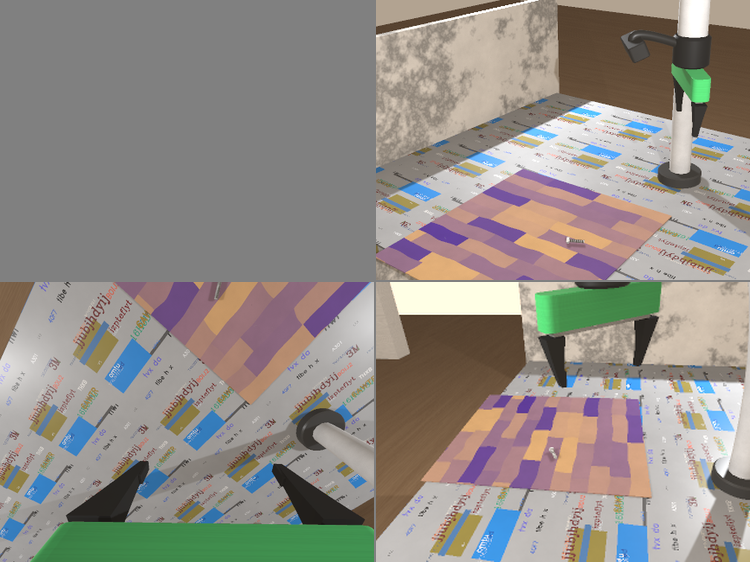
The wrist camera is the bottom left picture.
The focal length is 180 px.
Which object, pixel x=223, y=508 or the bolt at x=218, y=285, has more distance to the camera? Pixel x=223, y=508
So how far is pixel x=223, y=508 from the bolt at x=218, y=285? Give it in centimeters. ~47.2 cm
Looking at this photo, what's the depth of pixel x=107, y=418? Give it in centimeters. ~37.4 cm
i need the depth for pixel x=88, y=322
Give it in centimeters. ~31.5 cm
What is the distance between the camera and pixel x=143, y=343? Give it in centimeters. ~31.9 cm
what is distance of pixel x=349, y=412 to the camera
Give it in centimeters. ~33.6 cm
